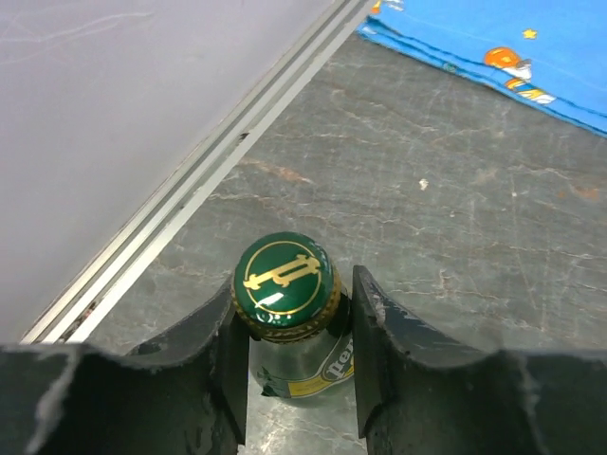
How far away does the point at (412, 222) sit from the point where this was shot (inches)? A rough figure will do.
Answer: 12 inches.
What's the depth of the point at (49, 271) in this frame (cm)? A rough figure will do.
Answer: 32 centimetres.
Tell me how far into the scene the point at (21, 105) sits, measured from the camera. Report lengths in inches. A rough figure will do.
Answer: 9 inches.
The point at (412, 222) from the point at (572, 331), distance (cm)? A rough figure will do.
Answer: 13 centimetres.
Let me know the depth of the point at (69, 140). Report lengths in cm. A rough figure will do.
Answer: 27 centimetres.
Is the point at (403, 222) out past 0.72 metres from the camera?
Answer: No.
